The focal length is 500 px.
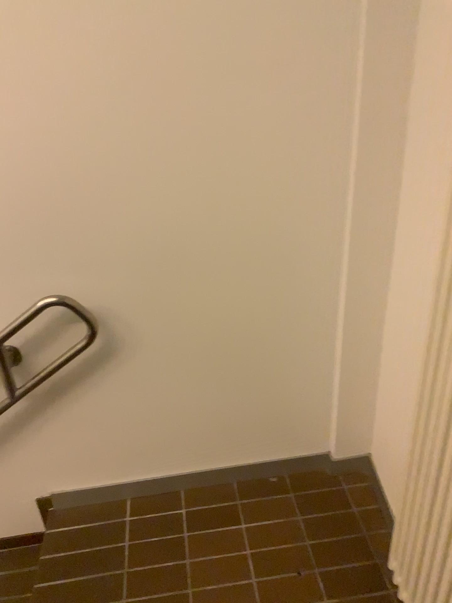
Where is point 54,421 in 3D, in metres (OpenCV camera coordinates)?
(-0.60, 0.44, 1.75)

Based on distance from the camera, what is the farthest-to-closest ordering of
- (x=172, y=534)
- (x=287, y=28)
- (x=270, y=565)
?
1. (x=172, y=534)
2. (x=270, y=565)
3. (x=287, y=28)

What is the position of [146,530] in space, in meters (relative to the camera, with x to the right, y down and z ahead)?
(-0.28, 0.83, 1.78)

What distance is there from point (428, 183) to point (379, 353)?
67 centimetres

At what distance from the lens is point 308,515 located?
180 cm

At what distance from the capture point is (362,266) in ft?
5.25

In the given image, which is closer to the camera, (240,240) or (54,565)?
(240,240)

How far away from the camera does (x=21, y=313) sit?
5.09 feet

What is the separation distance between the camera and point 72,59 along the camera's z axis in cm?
125

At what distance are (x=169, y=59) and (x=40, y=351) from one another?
97cm

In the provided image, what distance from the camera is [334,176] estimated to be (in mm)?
1479

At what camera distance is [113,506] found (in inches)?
74.3

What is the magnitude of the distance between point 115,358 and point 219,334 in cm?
35

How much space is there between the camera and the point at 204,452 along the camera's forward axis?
190 centimetres

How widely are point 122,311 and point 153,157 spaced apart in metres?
0.49

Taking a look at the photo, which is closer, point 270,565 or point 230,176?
point 230,176

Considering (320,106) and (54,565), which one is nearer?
(320,106)

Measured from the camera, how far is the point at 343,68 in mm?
1345

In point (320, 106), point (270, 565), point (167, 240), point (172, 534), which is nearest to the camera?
point (320, 106)

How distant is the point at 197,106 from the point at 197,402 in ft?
3.26

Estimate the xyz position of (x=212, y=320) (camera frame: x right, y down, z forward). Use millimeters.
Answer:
(-43, 83, 1641)

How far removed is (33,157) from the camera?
4.42 feet

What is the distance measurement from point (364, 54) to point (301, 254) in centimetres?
58
